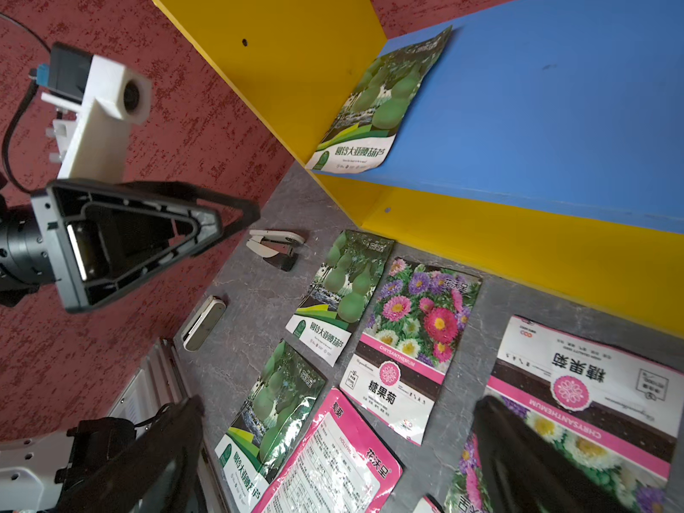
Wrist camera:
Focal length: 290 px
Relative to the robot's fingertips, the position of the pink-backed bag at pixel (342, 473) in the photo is lower.
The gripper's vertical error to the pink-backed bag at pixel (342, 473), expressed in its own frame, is 24.3 cm down.
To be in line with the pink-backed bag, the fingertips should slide 0.9 cm to the right.
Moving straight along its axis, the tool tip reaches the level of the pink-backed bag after 11.1 cm.
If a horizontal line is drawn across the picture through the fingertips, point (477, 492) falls below it.
